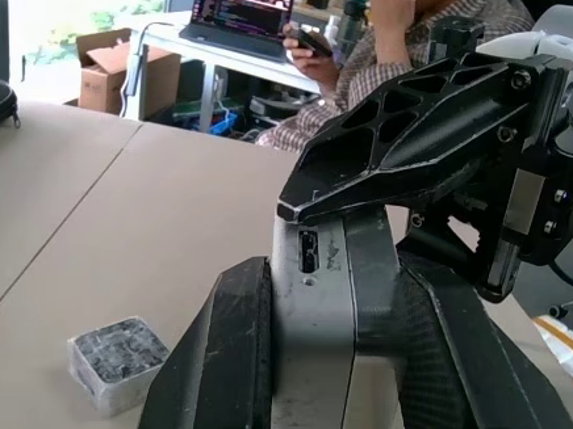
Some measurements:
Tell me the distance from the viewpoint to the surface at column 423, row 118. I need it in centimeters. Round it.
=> 10 centimeters
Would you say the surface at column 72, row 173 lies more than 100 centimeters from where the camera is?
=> no
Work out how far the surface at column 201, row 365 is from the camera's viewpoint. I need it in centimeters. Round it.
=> 7 centimeters
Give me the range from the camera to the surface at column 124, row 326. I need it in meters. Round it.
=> 0.28 meters
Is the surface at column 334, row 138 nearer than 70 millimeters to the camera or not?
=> no
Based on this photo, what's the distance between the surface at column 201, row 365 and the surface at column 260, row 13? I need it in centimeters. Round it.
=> 152 centimeters
